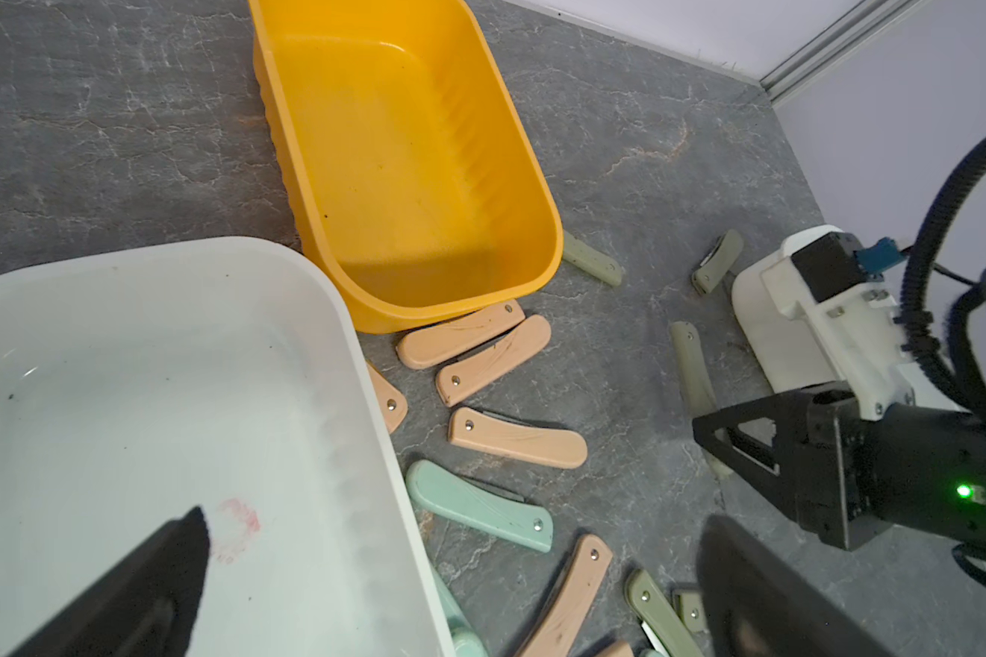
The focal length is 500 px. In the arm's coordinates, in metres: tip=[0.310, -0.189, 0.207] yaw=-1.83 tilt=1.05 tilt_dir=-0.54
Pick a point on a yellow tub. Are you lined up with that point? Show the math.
Yellow tub: at (422, 206)
Where the gripper would land, going straight down: (263, 559)
Gap right in the picture ≈ 0.076 m
Gap up in the picture ≈ 0.212 m
Picture right, in the arm's axes = (cos(yaw), sin(yaw)) = (cos(-1.83), sin(-1.83)) = (-0.256, -0.967)
Picture up, in the arm's axes = (-sin(yaw), cos(yaw)) = (0.967, -0.256)
Move = gap right · picture right + gap up · picture up = 0.076 · (-0.256, -0.967) + 0.212 · (0.967, -0.256) = (0.186, -0.128) m
Target = tip + move = (0.310, -0.189) + (0.186, -0.128) = (0.496, -0.317) m
Distance to move = √(0.186² + (-0.128)²) = 0.226 m
Lined up (within 0.02 m)? 0.226 ≥ 0.02, so no
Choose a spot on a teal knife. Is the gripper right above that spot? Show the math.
Teal knife: at (442, 491)
Where the gripper would land, going straight down: (263, 559)
Gap right in the picture ≈ 0.092 m
Gap up in the picture ≈ 0.033 m
Picture right, in the arm's axes = (cos(yaw), sin(yaw)) = (cos(-1.83), sin(-1.83)) = (-0.256, -0.967)
Picture up, in the arm's axes = (-sin(yaw), cos(yaw)) = (0.967, -0.256)
Move = gap right · picture right + gap up · picture up = 0.092 · (-0.256, -0.967) + 0.033 · (0.967, -0.256) = (0.008, -0.097) m
Target = tip + move = (0.310, -0.189) + (0.008, -0.097) = (0.318, -0.286) m
Distance to move = √(0.008² + (-0.097)²) = 0.097 m
Lined up (within 0.02 m)? 0.097 ≥ 0.02, so no
